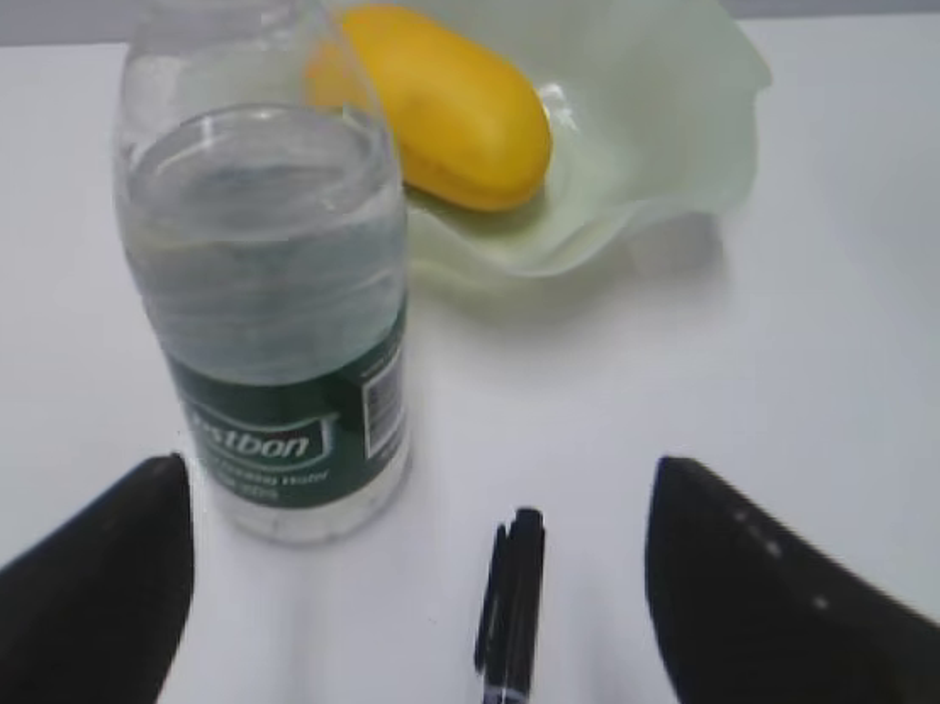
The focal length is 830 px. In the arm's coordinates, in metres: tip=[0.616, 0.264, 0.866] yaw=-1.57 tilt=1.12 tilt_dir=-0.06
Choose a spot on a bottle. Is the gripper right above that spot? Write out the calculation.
Bottle: pixel (270, 399)
Where the gripper would land: below the image
Error right in the image ≈ -0.026 m
Error up in the image ≈ 0.042 m
Image right, in the arm's axes = (cos(yaw), sin(yaw)) = (cos(-1.57), sin(-1.57)) = (0.001, -1.000)
Image up, in the arm's axes = (-sin(yaw), cos(yaw)) = (1.000, 0.001)
Move = error right · image right + error up · image up = -0.026 · (0.001, -1.000) + 0.042 · (1.000, 0.001) = (0.042, 0.026) m
Target = tip + move = (0.616, 0.264) + (0.042, 0.026) = (0.658, 0.290) m
Length of the move = √(0.042² + 0.026²) = 0.049 m
Lined up (within 0.02 m)? 0.049 ≥ 0.02, so no
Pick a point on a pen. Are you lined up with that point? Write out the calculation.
Pen: pixel (504, 652)
Where the gripper would land: below the image
Error right in the image ≈ 0.035 m
Error up in the image ≈ 0.019 m
Image right, in the arm's axes = (cos(yaw), sin(yaw)) = (cos(-1.57), sin(-1.57)) = (0.001, -1.000)
Image up, in the arm's axes = (-sin(yaw), cos(yaw)) = (1.000, 0.001)
Move = error right · image right + error up · image up = 0.035 · (0.001, -1.000) + 0.019 · (1.000, 0.001) = (0.019, -0.035) m
Target = tip + move = (0.616, 0.264) + (0.019, -0.035) = (0.635, 0.229) m
Length of the move = √(0.019² + (-0.035)²) = 0.040 m
Lined up (within 0.02 m)? 0.040 ≥ 0.02, so no
